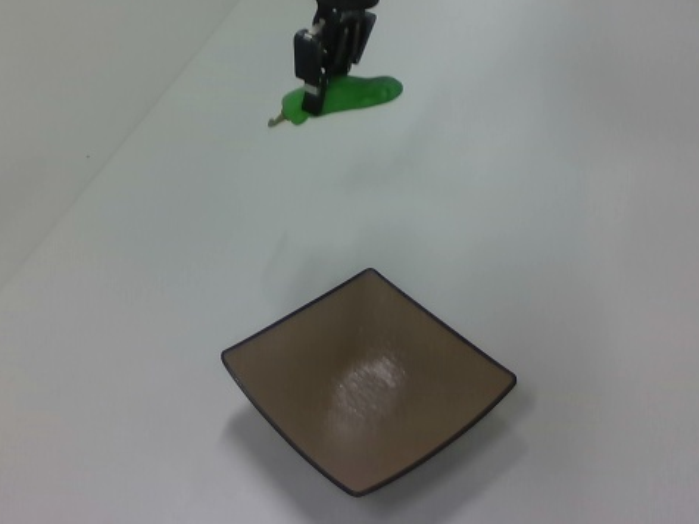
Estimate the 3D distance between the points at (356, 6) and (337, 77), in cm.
11.2
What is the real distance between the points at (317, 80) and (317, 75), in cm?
0.5
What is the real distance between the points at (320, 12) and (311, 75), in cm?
6.5
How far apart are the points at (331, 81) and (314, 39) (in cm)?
11.1
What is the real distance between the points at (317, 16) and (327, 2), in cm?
2.0
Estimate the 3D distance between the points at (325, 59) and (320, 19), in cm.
4.6
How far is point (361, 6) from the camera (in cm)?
90.8
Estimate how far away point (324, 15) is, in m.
0.915
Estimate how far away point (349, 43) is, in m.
0.967
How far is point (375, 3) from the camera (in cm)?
92.2
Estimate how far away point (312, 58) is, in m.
0.913
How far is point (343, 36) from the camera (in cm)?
93.2
